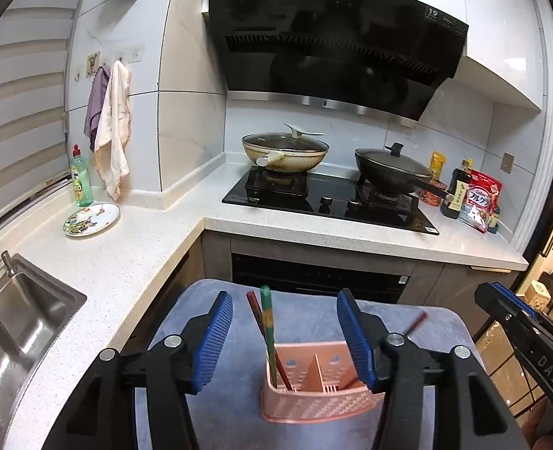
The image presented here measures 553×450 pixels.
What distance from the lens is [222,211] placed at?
706 millimetres

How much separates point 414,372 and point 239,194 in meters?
0.79

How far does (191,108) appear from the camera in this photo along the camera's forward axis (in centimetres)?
73.0

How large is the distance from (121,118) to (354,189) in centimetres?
92.0

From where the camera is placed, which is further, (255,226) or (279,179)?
(279,179)

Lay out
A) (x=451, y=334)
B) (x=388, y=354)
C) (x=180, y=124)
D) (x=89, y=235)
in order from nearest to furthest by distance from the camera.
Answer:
(x=388, y=354)
(x=451, y=334)
(x=89, y=235)
(x=180, y=124)

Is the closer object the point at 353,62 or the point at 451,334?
the point at 451,334

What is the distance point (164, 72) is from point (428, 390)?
97.2 centimetres

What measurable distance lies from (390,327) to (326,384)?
21.9cm

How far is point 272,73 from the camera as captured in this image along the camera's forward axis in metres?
0.86

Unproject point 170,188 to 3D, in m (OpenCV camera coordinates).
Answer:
(-0.337, -0.117, 0.697)

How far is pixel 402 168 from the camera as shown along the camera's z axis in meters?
0.70

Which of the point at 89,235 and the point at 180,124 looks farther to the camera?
the point at 180,124

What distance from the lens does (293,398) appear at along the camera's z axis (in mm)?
206

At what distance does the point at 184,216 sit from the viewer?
0.66m

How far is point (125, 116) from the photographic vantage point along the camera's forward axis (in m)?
0.54

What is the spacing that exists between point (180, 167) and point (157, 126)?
0.20 meters

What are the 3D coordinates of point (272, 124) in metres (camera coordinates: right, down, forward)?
(-0.023, -0.488, 1.083)

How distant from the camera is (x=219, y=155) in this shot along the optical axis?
3.589 feet

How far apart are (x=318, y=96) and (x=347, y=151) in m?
0.31

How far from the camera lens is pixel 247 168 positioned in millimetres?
1103

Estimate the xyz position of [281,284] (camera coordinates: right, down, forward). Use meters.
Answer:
(0.017, 0.198, 0.770)

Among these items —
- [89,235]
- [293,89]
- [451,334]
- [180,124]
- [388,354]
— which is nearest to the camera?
[388,354]
